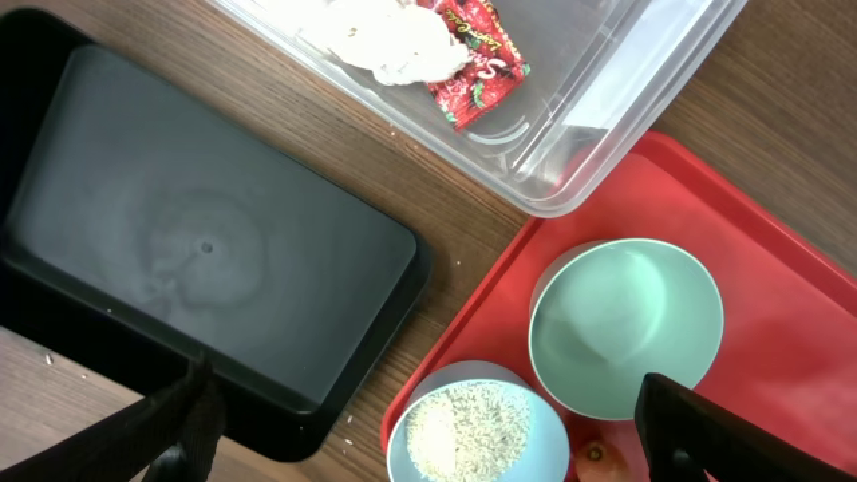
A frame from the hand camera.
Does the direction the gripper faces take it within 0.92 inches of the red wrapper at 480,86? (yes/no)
No.

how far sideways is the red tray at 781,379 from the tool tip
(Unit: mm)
268 millimeters right.

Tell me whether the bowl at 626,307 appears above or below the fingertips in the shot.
Above.

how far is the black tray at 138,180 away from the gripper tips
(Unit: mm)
Around 280 millimeters.

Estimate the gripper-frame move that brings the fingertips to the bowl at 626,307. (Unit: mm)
140 millimeters right; 105 millimeters down; 187 millimeters forward.

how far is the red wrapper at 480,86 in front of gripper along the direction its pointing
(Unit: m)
Around 0.200 meters.

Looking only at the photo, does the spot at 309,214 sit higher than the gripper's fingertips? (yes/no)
Yes.

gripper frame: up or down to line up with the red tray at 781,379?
Down.

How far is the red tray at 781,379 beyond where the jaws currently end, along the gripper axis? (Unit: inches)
Around 7.0 inches.

